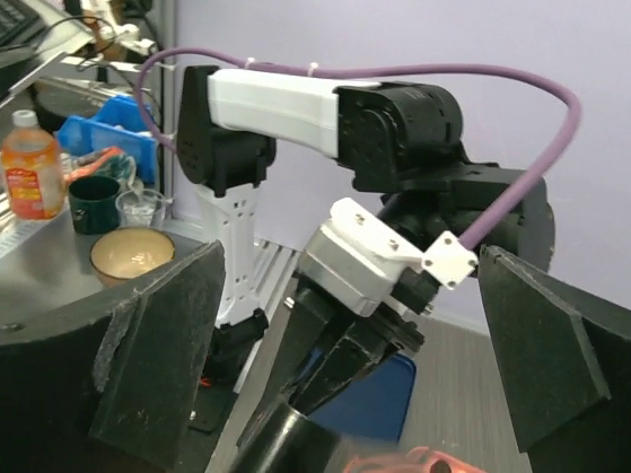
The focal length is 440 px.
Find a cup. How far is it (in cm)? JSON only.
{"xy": [90, 193], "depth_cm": 83.7}
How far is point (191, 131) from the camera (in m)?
0.447
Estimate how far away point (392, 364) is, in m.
0.760
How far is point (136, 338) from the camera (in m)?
0.092
